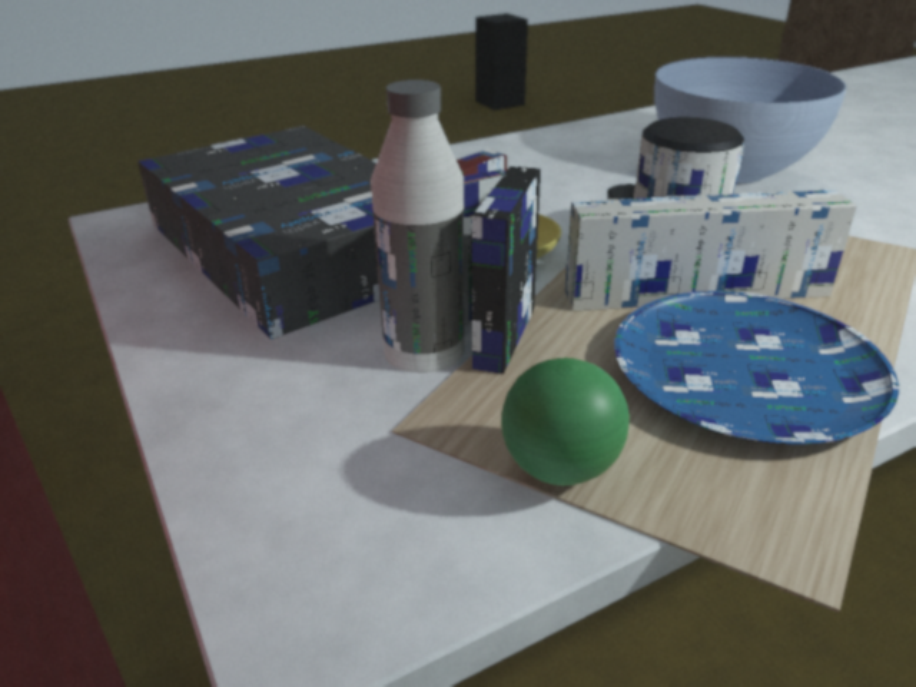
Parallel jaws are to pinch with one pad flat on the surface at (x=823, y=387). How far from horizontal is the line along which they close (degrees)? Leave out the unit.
90

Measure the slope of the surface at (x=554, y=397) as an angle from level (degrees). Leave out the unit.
34

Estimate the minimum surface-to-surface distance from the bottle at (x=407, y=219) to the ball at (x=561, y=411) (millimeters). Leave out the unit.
85

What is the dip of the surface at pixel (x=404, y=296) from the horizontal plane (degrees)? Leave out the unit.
90

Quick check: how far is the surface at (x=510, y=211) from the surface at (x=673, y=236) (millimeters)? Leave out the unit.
151

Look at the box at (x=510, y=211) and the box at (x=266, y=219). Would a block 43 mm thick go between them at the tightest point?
Yes

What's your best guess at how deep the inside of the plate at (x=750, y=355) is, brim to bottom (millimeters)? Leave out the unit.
10

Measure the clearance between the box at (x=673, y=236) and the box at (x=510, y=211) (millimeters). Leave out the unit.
28

